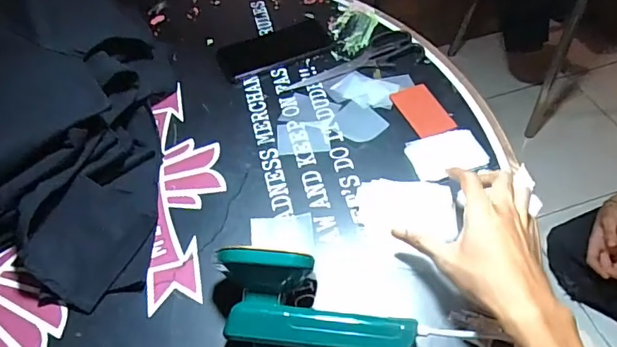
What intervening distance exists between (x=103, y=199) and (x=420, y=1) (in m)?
1.15

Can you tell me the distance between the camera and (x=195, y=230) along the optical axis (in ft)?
1.75

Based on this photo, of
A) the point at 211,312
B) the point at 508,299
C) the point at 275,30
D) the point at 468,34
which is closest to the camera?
the point at 508,299

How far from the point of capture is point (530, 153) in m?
1.32

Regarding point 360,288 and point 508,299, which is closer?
point 508,299

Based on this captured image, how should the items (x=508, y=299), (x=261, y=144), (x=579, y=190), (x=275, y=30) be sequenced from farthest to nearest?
1. (x=579, y=190)
2. (x=275, y=30)
3. (x=261, y=144)
4. (x=508, y=299)

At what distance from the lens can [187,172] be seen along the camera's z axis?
58.2 cm

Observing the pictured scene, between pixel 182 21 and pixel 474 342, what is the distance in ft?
2.05

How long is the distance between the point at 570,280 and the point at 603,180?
41.7 cm

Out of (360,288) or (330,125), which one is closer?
(360,288)

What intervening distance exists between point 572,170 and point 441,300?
1017 mm

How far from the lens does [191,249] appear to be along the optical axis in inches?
20.31

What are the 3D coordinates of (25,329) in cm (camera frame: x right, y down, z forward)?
(-27.5, 15.1, 47.2)

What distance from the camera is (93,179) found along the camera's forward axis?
1.766 ft

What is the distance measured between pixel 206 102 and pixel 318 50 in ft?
0.59

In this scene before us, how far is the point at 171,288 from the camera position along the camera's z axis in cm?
49.0

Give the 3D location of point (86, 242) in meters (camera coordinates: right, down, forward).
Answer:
(-0.233, 0.072, 0.512)

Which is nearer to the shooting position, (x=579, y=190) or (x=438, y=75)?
(x=438, y=75)

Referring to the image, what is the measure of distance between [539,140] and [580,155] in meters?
0.10

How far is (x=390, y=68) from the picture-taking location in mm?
668

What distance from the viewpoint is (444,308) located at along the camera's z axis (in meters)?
0.46

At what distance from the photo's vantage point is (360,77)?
25.97 inches

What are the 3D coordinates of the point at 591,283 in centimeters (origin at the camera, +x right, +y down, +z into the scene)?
(55.7, 21.6, 95.9)
